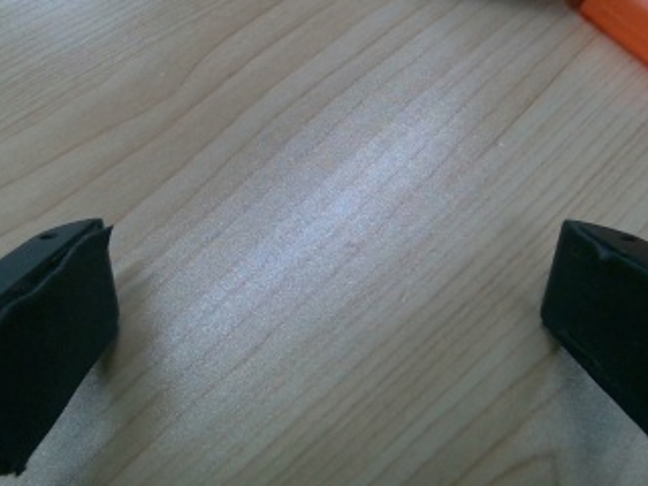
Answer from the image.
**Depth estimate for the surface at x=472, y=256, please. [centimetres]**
10.3 centimeters.

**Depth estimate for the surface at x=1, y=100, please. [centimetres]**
11.2 centimeters.

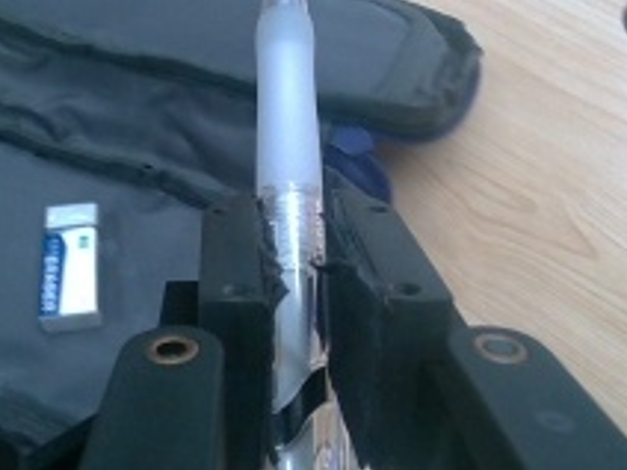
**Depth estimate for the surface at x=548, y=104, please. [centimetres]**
27.2 centimeters.

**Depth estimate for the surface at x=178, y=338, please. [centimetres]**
7.0 centimeters.

